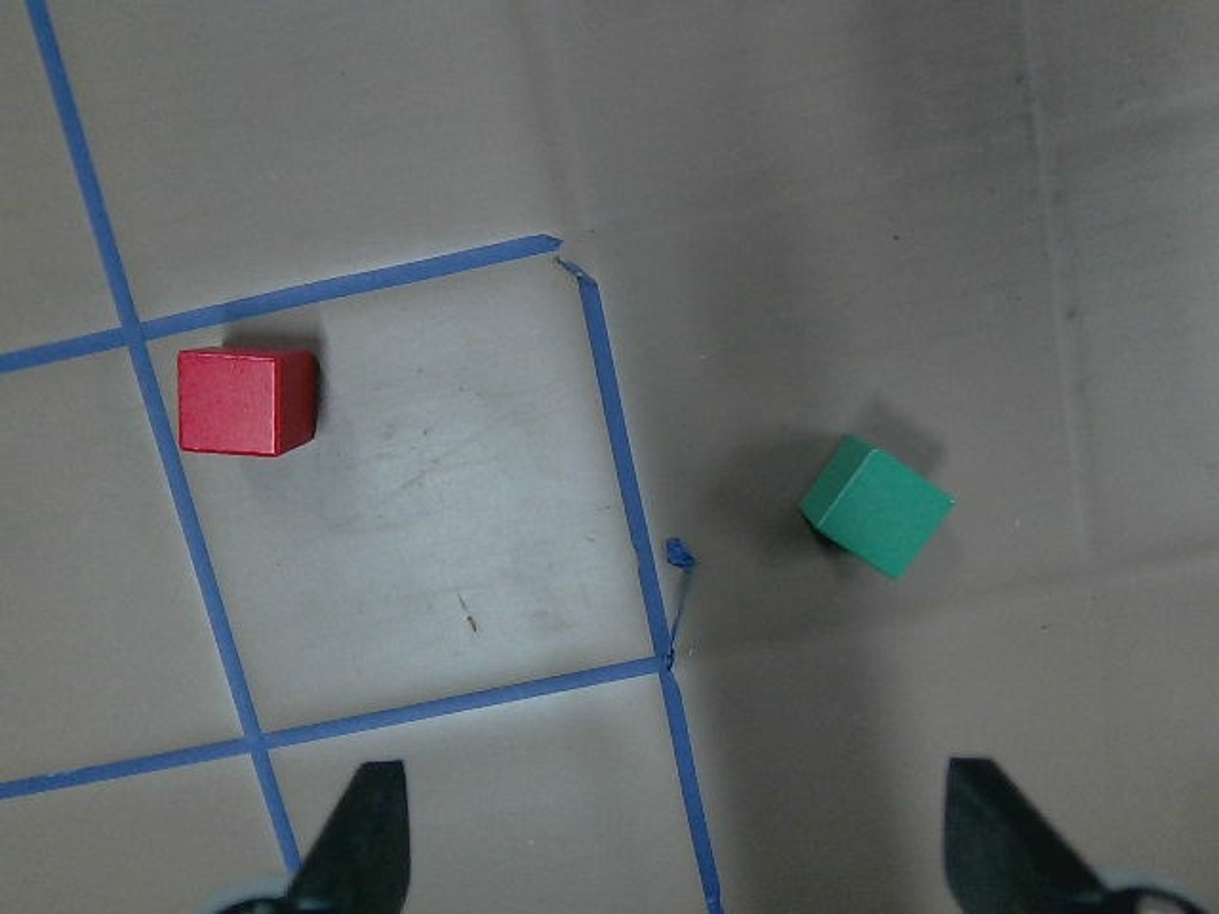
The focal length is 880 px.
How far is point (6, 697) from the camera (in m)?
0.500
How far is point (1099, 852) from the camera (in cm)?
51.6
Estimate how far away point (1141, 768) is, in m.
0.506
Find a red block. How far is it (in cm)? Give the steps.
Pixel: (248, 400)
Endpoints: (179, 402), (315, 402)
Apparent span = 315 - 179 = 136 px
Actual span ≈ 6.4 cm
Depth = focal length × actual span / apparent span = 880 × 6.4 / 136 = 41.4 cm
